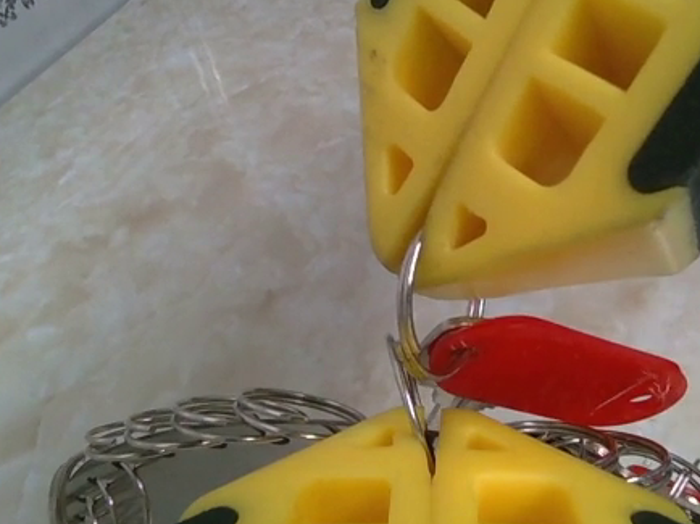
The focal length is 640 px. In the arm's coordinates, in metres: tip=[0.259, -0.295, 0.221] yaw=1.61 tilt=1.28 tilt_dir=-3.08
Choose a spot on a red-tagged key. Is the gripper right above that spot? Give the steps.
Red-tagged key: at (534, 366)
Where the gripper would land: below the image
Offset right in the image ≈ 0.017 m
Offset up in the image ≈ 0.013 m
Image right, in the arm's axes = (cos(yaw), sin(yaw)) = (cos(1.61), sin(1.61)) = (-0.039, 0.999)
Image up, in the arm's axes = (-sin(yaw), cos(yaw)) = (-0.999, -0.039)
Move = offset right · image right + offset up · image up = 0.017 · (-0.039, 0.999) + 0.013 · (-0.999, -0.039) = (-0.014, 0.016) m
Target = tip + move = (0.259, -0.295) + (-0.014, 0.016) = (0.245, -0.279) m
Distance to move = √((-0.014)² + 0.016²) = 0.021 m
Lined up (within 0.02 m)? 0.021 ≥ 0.02, so no
